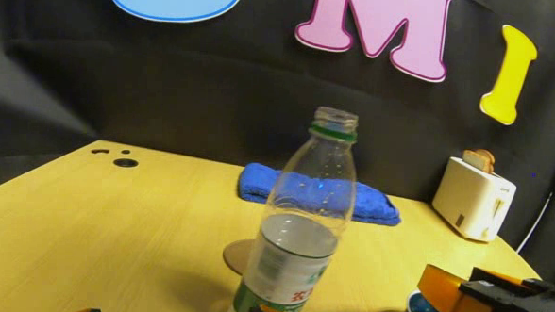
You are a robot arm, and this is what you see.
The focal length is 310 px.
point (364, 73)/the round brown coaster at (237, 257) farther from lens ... Point (364, 73)
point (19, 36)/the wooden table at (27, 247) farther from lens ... Point (19, 36)
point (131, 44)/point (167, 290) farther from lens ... Point (131, 44)
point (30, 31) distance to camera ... 472mm
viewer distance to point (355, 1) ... 524mm
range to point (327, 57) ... 581mm
